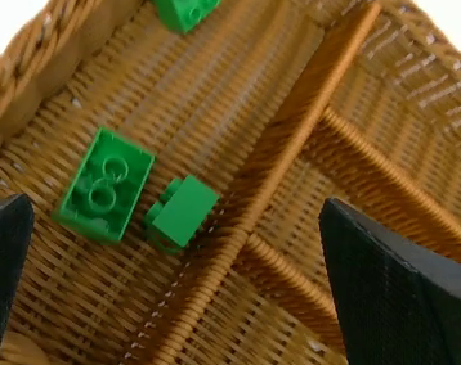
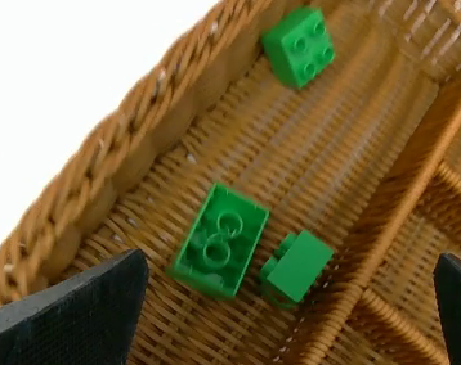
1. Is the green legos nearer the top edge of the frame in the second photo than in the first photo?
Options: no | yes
no
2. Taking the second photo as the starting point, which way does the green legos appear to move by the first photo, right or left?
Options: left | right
left
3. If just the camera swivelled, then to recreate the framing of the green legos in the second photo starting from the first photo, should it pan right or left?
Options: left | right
left
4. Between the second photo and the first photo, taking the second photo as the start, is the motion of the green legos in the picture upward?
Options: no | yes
yes
